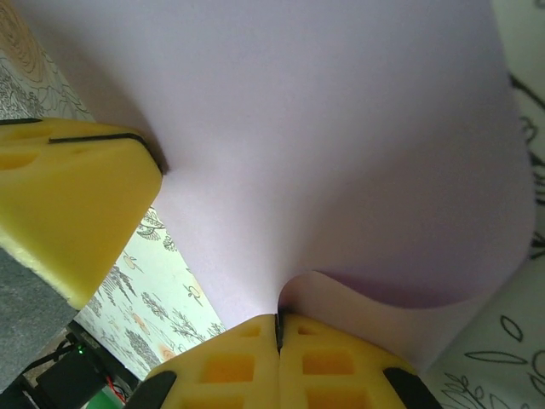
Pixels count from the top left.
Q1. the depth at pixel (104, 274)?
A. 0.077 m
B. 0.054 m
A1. A

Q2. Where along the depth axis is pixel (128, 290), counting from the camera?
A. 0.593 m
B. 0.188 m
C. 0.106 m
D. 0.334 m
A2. B

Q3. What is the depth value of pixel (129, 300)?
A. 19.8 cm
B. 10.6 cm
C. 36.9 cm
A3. A

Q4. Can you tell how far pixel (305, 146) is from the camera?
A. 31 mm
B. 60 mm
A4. B

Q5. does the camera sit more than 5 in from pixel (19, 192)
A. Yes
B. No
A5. B

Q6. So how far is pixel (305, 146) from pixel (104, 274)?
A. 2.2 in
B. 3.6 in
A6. A

